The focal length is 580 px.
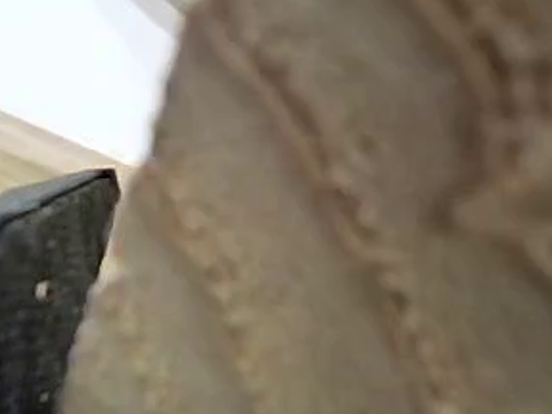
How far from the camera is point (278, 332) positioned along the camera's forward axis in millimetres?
67

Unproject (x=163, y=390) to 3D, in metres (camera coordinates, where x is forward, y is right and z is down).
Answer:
(0.075, -0.014, 0.023)

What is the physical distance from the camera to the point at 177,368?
7.4 centimetres

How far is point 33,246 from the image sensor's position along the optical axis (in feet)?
0.231

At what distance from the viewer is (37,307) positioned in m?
0.072

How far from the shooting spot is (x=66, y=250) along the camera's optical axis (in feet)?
0.246

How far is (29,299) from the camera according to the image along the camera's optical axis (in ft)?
0.231

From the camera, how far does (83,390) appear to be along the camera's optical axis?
3.10 inches

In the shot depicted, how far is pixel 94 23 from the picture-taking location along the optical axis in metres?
0.253

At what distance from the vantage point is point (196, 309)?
0.233ft

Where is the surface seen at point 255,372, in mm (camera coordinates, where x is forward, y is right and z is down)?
(69, -2, 19)
